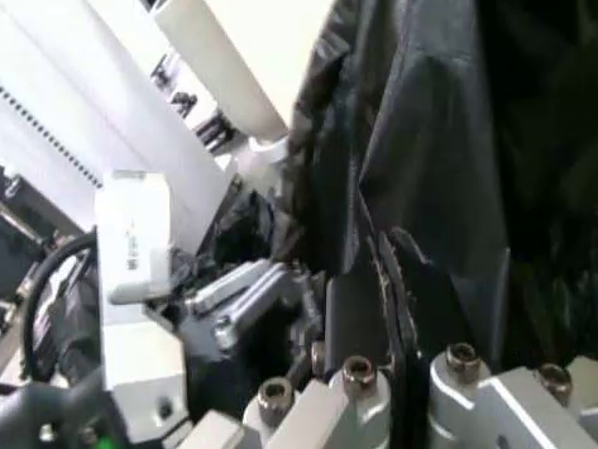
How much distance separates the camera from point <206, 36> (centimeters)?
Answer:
104.5 cm
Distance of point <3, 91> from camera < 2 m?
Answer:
Yes
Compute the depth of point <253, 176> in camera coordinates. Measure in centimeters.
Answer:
146.4 cm
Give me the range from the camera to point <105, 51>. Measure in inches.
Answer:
41.8 in
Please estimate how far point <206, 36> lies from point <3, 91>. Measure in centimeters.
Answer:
43.1 cm
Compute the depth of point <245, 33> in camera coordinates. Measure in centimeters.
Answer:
71.9 cm
